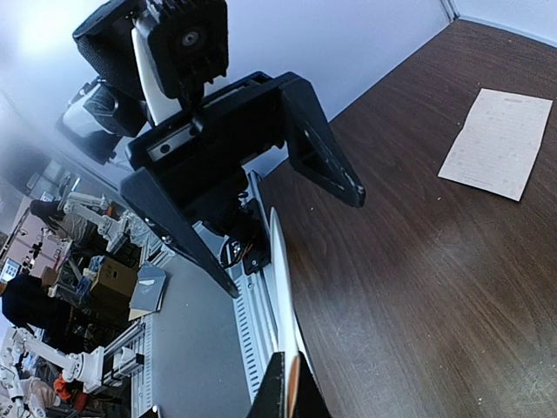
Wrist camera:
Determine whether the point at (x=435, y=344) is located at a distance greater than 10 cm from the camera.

Yes

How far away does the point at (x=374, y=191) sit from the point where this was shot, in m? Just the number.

0.488

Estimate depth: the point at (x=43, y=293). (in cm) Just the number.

201.2

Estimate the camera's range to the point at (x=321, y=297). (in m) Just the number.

0.445

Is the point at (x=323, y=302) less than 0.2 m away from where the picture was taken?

No

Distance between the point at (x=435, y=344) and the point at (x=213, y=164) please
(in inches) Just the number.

12.5

